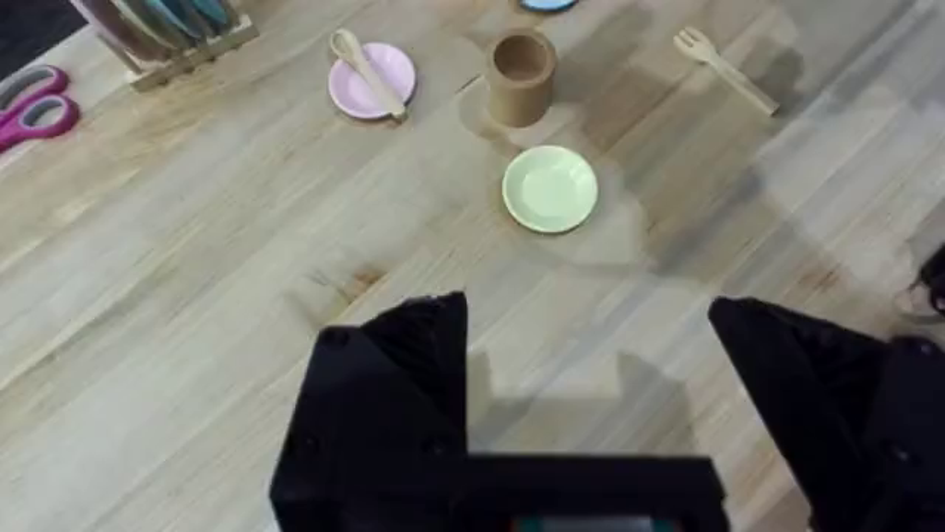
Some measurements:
the yellow-green plate at (550, 183) grip opening	7.9 centimeters
camera depth of the wooden fork at (690, 39)	49.7 centimeters
